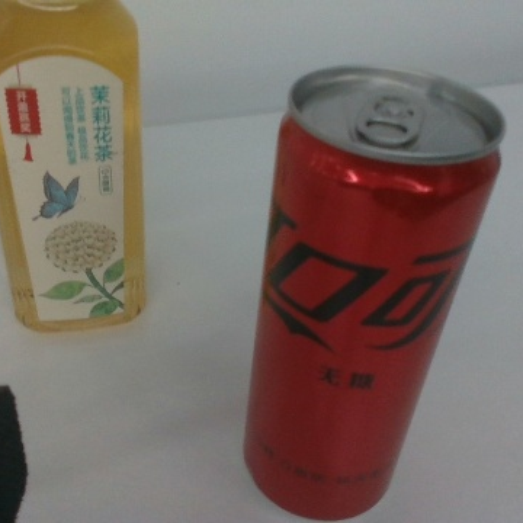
**Question:** Reading the photo row by row from the top, which of the red aluminium soda can near (390, 132) or the juice bottle near (51, 48) would you reach first?
**Answer:** the juice bottle

**Question:** If the red aluminium soda can near (390, 132) were pushed toward the right edge of the photo, would it get horizontally farther from the juice bottle near (51, 48)?
**Answer:** yes

**Question:** Suppose the red aluminium soda can near (390, 132) leans over sideways onto the juice bottle near (51, 48). Which side of the red aluminium soda can near (390, 132) should be propped, left or right, camera's view?
**Answer:** left

